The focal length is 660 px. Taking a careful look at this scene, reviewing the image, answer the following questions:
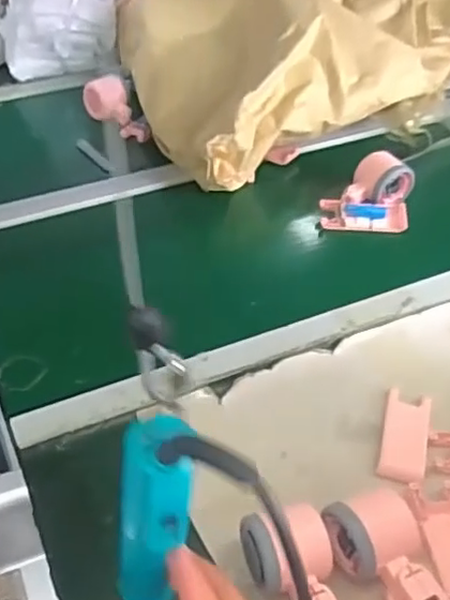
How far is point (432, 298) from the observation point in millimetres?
753

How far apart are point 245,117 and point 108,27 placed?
38.5 centimetres

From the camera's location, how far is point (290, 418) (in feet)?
2.064

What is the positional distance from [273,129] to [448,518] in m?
0.542

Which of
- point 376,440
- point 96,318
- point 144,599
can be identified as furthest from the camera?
point 96,318

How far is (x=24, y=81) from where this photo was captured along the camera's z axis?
111.2cm

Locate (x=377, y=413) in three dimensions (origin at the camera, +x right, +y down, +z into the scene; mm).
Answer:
(143, 108, 633)

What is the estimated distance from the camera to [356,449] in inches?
23.87

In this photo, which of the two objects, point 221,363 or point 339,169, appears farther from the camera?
point 339,169

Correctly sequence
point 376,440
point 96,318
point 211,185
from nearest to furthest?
point 376,440, point 211,185, point 96,318

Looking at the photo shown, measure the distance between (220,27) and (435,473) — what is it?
0.681 m

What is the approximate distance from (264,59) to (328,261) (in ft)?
1.008

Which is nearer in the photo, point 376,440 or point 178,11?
point 376,440

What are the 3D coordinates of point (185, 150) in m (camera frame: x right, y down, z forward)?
(-0.054, -0.199, 0.906)

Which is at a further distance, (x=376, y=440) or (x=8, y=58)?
(x=8, y=58)

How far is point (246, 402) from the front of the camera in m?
0.632

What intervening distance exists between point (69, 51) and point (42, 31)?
5.3 cm

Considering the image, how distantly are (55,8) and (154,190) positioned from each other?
0.365m

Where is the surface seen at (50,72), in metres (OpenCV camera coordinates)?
(-0.291, -0.377, 1.110)

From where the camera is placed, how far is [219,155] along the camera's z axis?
0.855 metres

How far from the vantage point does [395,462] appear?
1.912 feet

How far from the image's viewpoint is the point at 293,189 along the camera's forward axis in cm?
97.5

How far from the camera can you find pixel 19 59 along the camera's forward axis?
108.6 centimetres
